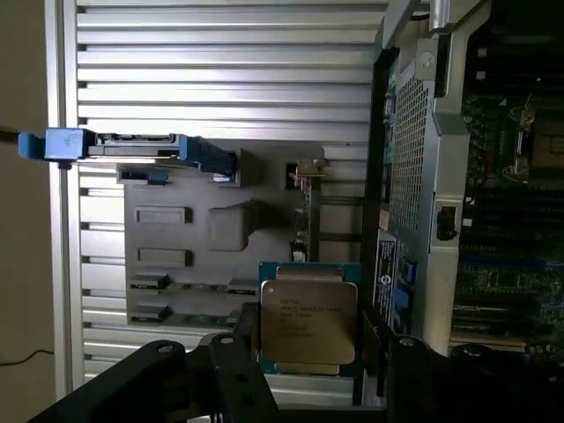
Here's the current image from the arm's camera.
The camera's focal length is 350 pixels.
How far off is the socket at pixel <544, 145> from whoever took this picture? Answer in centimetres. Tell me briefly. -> Approximately 32.9 centimetres.
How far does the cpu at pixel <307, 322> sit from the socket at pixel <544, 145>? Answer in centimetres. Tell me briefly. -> Somewhere around 32.6 centimetres.
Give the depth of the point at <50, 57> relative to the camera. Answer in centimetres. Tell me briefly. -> Estimated at 37.3 centimetres.
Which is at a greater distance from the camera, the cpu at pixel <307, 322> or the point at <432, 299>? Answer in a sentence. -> The more distant is the point at <432, 299>.
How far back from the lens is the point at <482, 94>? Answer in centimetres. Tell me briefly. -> 33.2 centimetres or so.
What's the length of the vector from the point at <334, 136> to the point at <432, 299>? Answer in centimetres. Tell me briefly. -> Approximately 20.7 centimetres.
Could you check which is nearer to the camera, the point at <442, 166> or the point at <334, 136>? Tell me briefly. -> Going with the point at <442, 166>.
